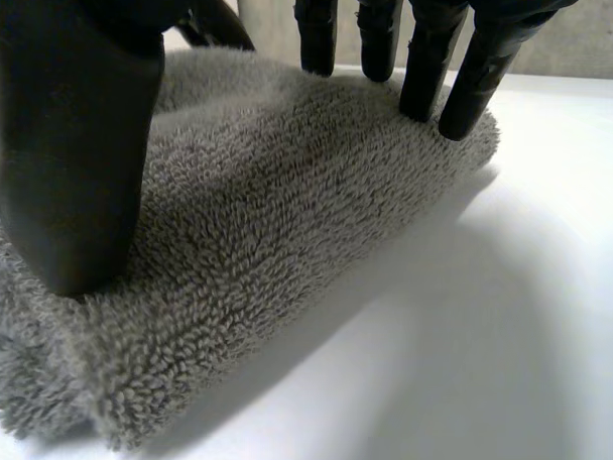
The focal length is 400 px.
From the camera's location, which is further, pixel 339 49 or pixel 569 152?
pixel 339 49

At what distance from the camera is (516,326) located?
182mm

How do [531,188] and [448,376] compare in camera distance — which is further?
[531,188]

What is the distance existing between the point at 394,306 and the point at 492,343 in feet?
0.15

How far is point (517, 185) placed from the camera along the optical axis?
0.29 meters

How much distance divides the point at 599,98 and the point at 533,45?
6.05 inches

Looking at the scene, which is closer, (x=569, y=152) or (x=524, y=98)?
(x=569, y=152)

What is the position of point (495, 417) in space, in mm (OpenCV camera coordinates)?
(70, 70, 149)

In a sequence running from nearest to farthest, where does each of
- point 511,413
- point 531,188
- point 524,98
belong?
1. point 511,413
2. point 531,188
3. point 524,98

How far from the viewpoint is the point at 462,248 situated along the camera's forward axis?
22.8 cm

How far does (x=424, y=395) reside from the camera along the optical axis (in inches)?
6.19

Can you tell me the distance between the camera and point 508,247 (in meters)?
0.23

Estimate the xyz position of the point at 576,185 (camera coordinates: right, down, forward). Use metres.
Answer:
(0.196, -0.033, 0.288)

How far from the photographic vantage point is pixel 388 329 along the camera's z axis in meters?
0.18

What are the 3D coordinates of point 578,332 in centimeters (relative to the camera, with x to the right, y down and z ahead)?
(12.1, 4.5, 17.7)

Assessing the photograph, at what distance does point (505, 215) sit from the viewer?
254mm

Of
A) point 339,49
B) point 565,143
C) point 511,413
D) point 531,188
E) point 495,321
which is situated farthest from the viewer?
point 339,49

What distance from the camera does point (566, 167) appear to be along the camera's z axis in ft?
1.02

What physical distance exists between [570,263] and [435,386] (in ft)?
0.37

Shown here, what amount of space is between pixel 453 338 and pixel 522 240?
9.1 cm

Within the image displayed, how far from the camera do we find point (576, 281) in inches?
7.94

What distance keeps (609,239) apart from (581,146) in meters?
0.16

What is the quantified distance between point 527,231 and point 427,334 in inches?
4.22
